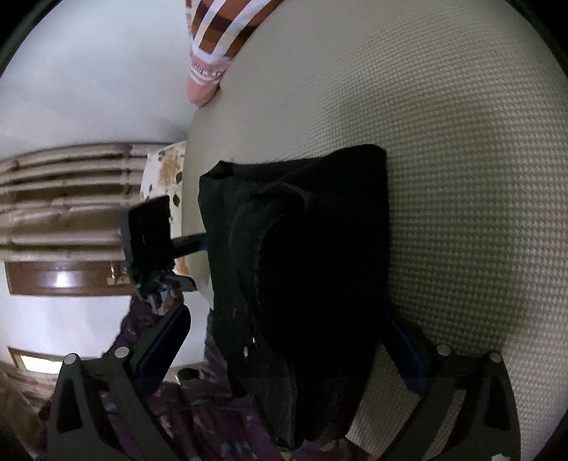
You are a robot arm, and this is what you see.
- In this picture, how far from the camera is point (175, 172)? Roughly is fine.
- 0.83 m
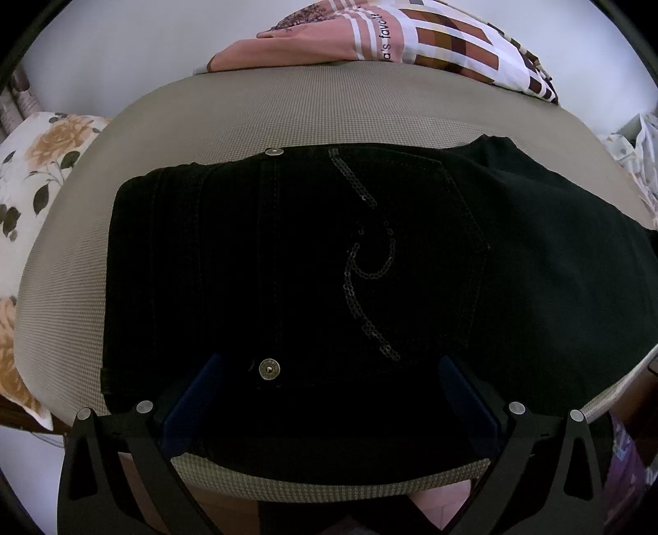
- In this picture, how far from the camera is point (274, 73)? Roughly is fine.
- 0.29 m
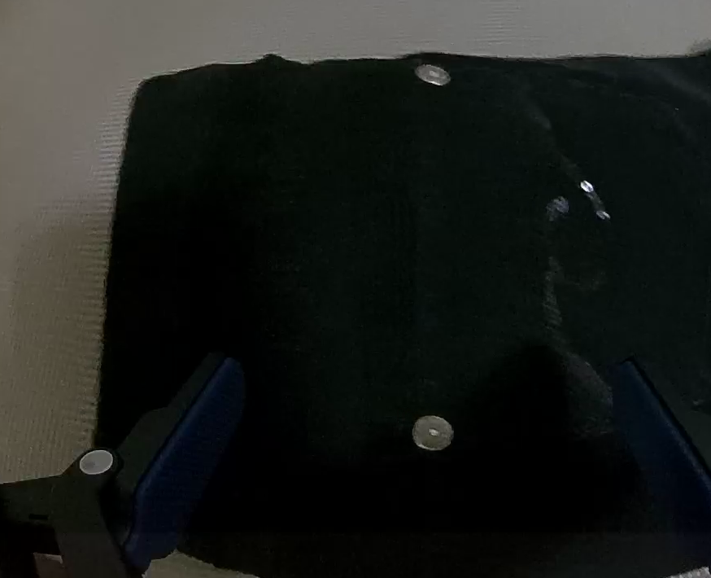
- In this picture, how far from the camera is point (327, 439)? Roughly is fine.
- 0.13 m
